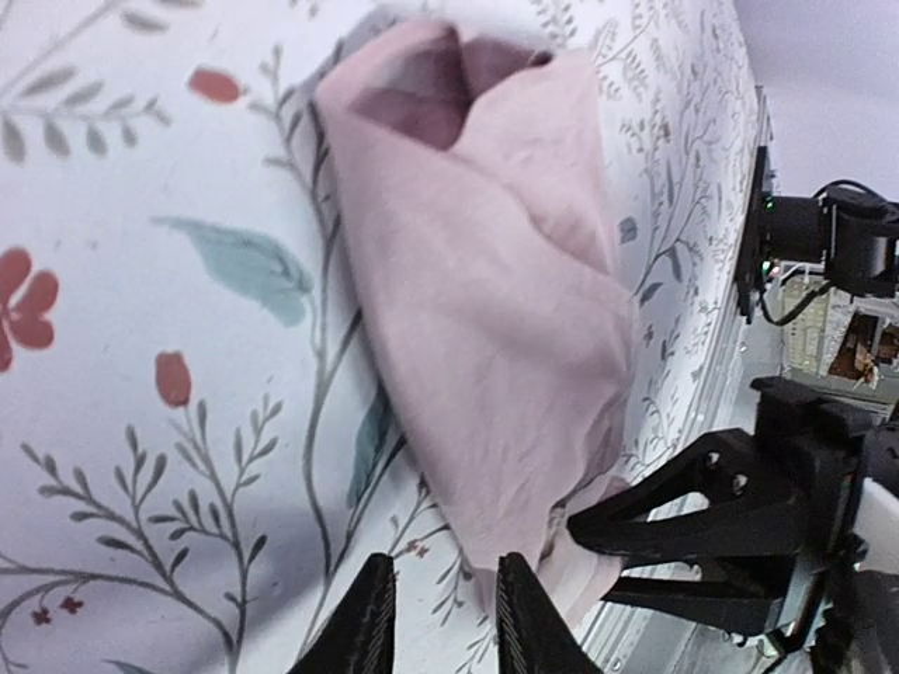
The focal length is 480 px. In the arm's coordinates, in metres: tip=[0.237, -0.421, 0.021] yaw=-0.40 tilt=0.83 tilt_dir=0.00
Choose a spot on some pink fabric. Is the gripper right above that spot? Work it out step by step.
Pink fabric: pixel (482, 239)
Spot straight below the gripper: (389, 537)
Error right in the picture: about 0.016 m
Error up in the picture: about 0.069 m
Picture right, in the arm's axes = (cos(yaw), sin(yaw)) = (cos(-0.40), sin(-0.40)) = (0.921, -0.389)
Picture up, in the arm's axes = (-sin(yaw), cos(yaw)) = (0.389, 0.921)
Move = error right * picture right + error up * picture up = 0.016 * (0.921, -0.389) + 0.069 * (0.389, 0.921) = (0.042, 0.057) m
Target = tip + move = (0.237, -0.421) + (0.042, 0.057) = (0.279, -0.364) m
Distance to move = sqrt(0.042^2 + 0.057^2) = 0.071 m
Lined up (within 0.02 m)? 0.071 >= 0.02, so no
